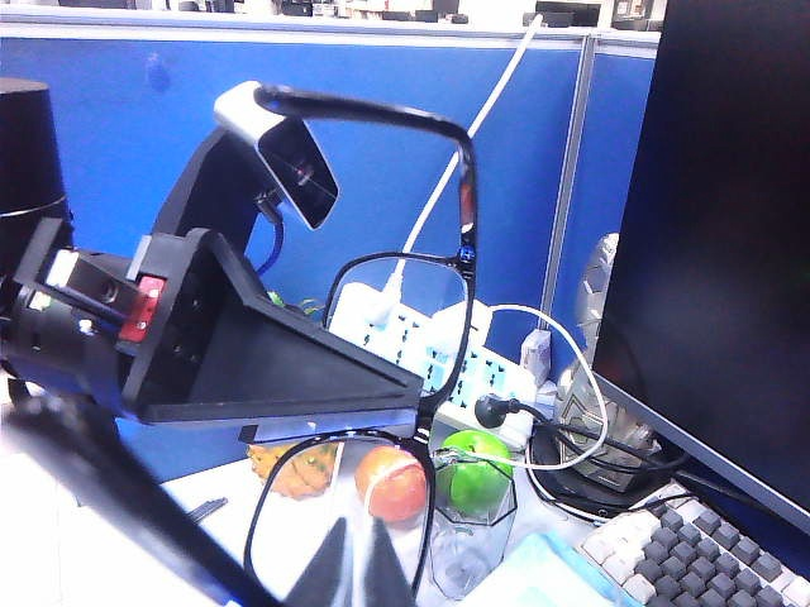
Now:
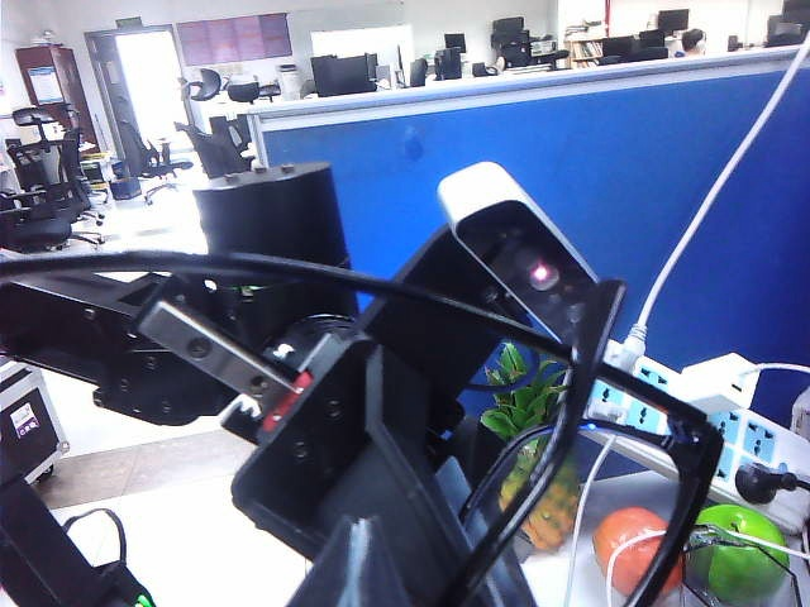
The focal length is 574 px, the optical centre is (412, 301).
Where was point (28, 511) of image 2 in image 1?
moved
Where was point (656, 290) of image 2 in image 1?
[412, 240]
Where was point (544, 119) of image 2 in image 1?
[301, 64]
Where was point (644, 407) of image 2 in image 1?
[400, 350]
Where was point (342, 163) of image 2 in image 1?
[65, 86]
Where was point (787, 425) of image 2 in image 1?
[517, 361]
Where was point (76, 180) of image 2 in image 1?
out of view
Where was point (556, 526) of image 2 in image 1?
[321, 470]
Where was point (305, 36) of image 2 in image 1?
out of view
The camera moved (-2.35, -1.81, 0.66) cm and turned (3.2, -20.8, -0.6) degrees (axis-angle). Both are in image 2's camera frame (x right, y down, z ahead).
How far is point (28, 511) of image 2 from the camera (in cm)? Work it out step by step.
In image 1: it moved, so can't triangulate
Depth by eye ≈ 39.9 cm
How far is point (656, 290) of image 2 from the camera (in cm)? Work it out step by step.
In image 1: (412, 240)
Lens distortion: small
Without the rotation = (412, 240) rotated by (-3.2, 20.8, 0.6) degrees = (630, 271)
Parallax in x = 630 − 656 = -26 px
Pixels from centre = 630 − 412 = 218 px
Depth = (focal length × move right − pixels from centre × move ahead) / parallax = (574 × (-2.35) − 218 × 0.66) / (-26) = (-1348.9 − 143.88) / (-26) = -1492.78 / (-26) = 57.4 cm
